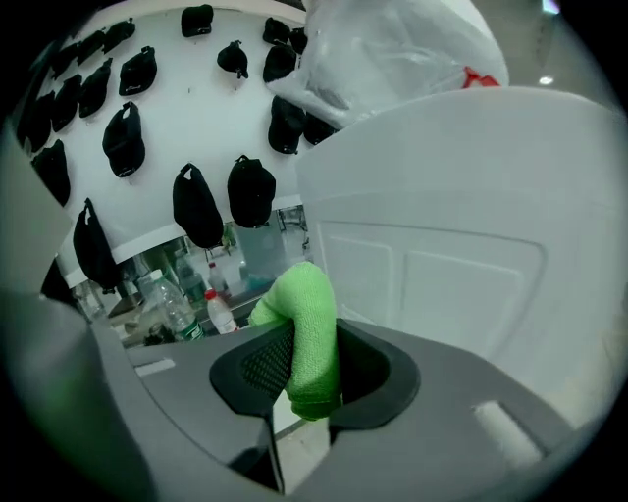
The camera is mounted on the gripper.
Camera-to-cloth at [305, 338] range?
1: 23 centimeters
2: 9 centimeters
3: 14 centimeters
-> 2
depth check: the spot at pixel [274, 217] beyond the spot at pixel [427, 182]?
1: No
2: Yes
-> 2
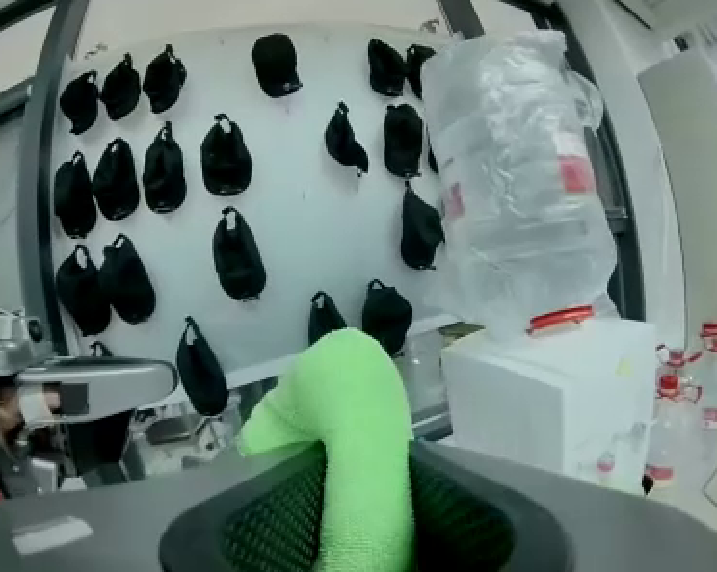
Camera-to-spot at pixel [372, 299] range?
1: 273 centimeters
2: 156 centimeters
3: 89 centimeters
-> 3
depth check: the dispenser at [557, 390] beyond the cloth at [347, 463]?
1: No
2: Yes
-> 2
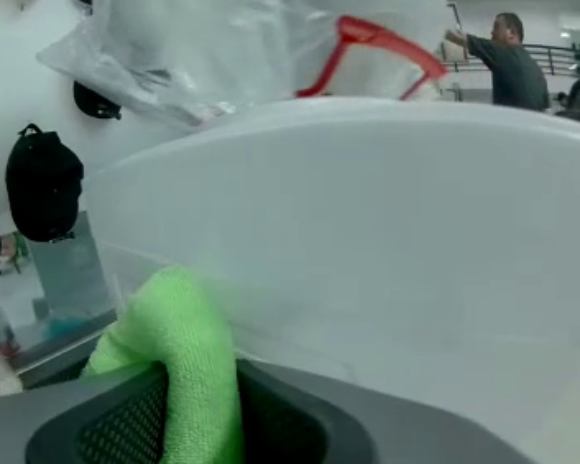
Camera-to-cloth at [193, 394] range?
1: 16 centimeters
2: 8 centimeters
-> 2
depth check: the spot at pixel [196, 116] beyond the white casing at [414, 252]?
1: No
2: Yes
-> 2
